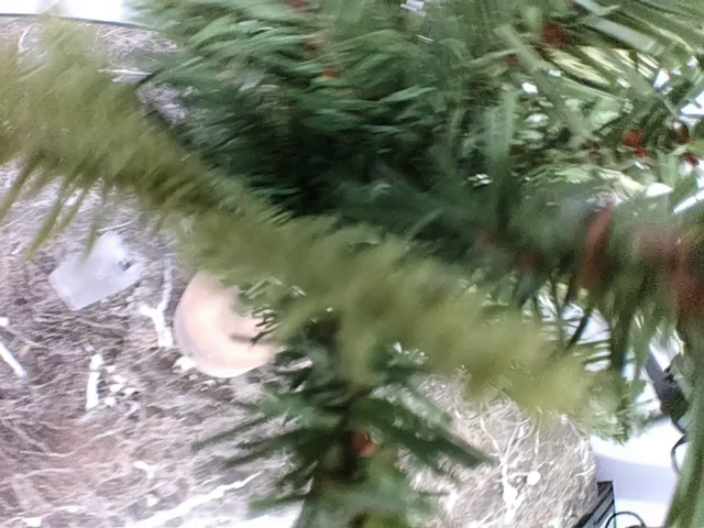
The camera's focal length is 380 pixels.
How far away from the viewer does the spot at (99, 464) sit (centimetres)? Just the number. 19.2
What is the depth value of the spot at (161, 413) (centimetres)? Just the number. 23.0
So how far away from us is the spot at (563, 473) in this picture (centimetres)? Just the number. 43.4
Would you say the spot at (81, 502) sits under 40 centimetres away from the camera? yes
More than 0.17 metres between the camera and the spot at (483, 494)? yes
